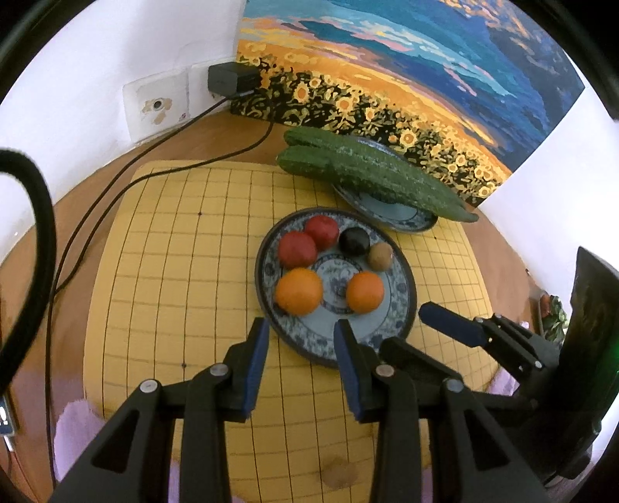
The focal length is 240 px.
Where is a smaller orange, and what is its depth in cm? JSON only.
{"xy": [364, 290], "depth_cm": 17.6}
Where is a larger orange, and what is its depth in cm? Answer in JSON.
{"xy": [300, 287], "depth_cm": 16.0}
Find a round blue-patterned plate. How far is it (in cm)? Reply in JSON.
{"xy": [308, 334], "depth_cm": 17.4}
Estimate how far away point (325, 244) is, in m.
0.197
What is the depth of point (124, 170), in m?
0.181
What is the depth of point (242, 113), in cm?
30.9
